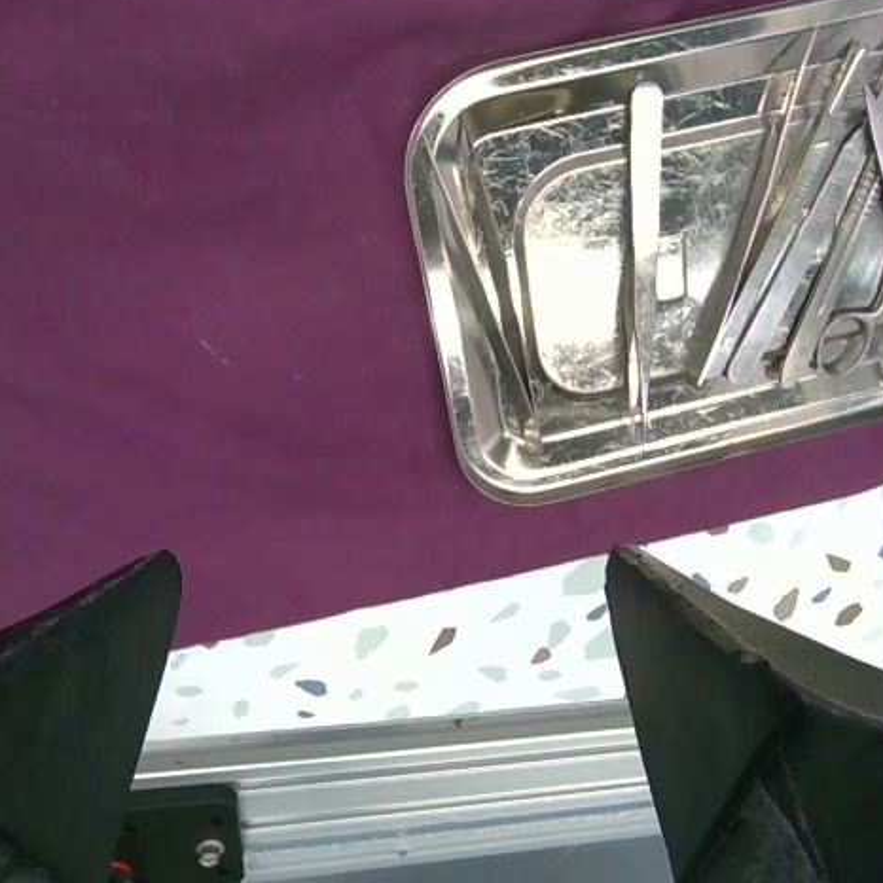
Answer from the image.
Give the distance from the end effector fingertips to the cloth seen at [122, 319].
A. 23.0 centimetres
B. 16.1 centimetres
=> B. 16.1 centimetres
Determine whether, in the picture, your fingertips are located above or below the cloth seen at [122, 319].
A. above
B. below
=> B. below
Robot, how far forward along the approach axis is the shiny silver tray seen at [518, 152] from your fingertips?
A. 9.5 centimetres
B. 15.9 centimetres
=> B. 15.9 centimetres
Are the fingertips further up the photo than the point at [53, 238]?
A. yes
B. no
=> B. no
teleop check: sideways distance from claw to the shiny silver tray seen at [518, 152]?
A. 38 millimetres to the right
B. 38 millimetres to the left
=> A. 38 millimetres to the right
